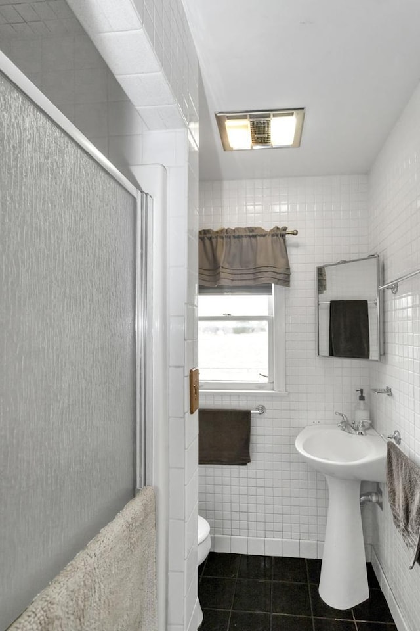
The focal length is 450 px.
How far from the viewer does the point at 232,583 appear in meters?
2.65

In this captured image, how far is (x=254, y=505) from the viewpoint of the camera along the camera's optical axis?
3072 millimetres

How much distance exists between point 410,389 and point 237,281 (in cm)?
133

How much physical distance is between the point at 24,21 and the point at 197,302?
105cm

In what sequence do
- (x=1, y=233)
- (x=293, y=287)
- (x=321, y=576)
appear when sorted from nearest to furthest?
1. (x=1, y=233)
2. (x=321, y=576)
3. (x=293, y=287)

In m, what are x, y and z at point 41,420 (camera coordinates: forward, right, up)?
(0.77, -0.29, -0.18)

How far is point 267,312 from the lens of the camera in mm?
3184

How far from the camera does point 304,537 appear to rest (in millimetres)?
3014

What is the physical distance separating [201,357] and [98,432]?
2.18 metres

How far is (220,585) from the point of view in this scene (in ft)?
8.61

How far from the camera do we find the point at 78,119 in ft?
5.19

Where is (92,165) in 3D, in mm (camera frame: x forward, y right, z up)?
(1008, -261, 334)

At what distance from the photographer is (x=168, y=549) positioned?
4.66ft

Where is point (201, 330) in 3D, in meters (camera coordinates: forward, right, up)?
(3.24, -0.06, -0.11)

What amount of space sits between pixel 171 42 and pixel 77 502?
1.26 meters

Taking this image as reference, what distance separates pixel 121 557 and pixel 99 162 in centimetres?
87

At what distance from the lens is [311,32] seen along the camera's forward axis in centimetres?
162

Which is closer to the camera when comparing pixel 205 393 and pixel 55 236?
pixel 55 236

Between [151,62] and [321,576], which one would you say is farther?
[321,576]

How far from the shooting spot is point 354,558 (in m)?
2.49

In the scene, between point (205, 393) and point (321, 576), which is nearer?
point (321, 576)

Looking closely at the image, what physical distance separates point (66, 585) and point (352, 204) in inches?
113

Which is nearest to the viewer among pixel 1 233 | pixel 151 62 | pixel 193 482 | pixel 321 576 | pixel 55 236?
pixel 1 233
